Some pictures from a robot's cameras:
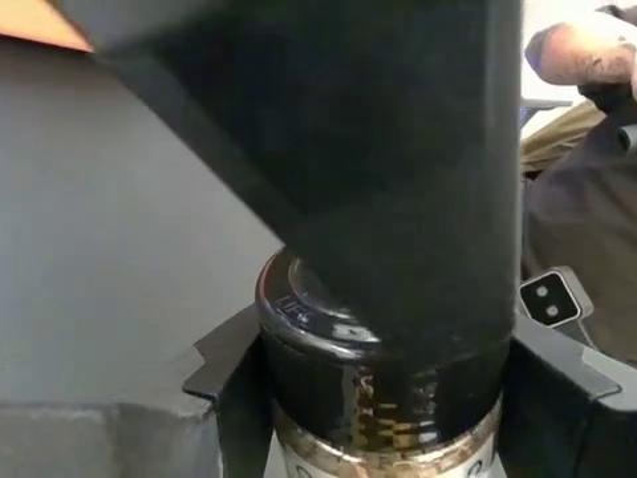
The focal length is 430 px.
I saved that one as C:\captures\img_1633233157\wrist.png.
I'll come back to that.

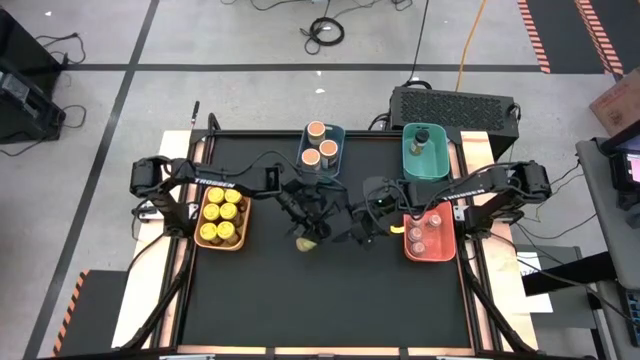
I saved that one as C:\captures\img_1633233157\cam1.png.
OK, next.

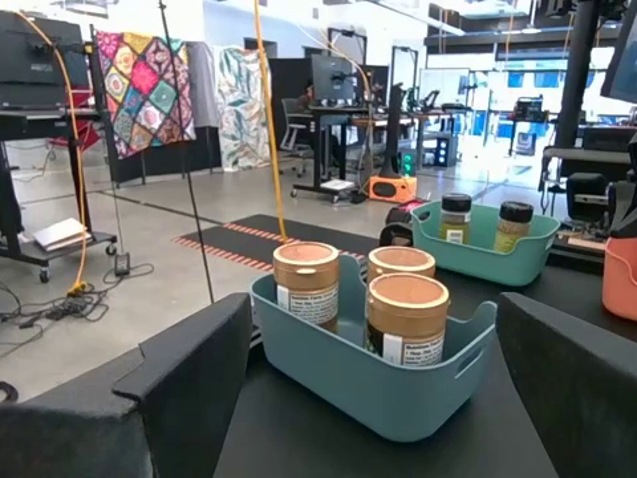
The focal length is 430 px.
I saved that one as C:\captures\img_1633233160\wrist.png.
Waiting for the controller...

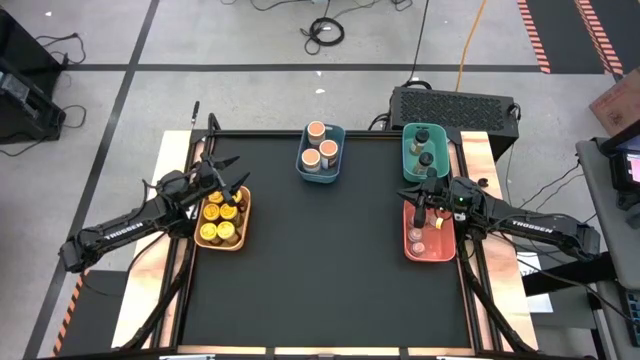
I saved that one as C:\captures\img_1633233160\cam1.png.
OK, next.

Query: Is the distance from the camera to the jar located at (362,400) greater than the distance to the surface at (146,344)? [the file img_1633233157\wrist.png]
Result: No.
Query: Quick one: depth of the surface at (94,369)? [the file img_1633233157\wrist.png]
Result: Close to 20.7 cm.
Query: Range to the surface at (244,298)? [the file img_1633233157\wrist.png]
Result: I'd say 26.4 cm.
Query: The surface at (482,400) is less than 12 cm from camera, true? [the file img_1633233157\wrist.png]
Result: Yes.
